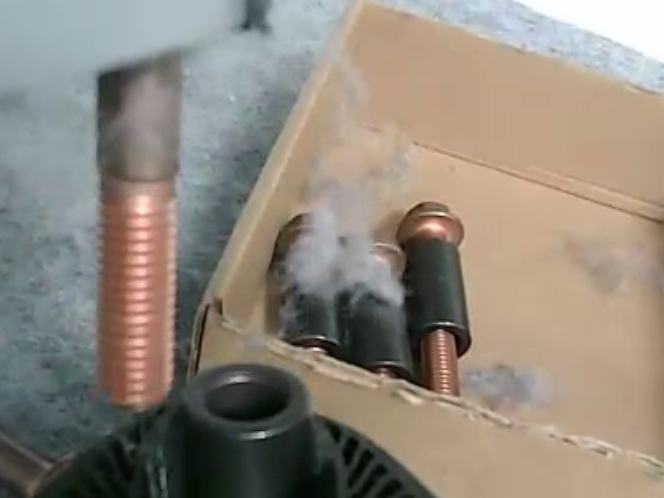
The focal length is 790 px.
Let me know the depth of the surface at column 489, row 474.
(A) 17.7 centimetres
(B) 10.4 centimetres
Answer: A
For this image, determine the depth of the surface at column 265, row 211.
(A) 19.2 centimetres
(B) 37.2 centimetres
Answer: A
I need to know: is the surface at column 486, row 109 over 20 centimetres from the camera?
(A) No
(B) Yes
Answer: B
Is the surface at column 372, row 418 less than 28 centimetres from the camera?
(A) Yes
(B) No
Answer: A
Depth estimate for the surface at column 391, row 35, please.
(A) 47.4 centimetres
(B) 16.6 centimetres
(C) 28.0 centimetres
Answer: C
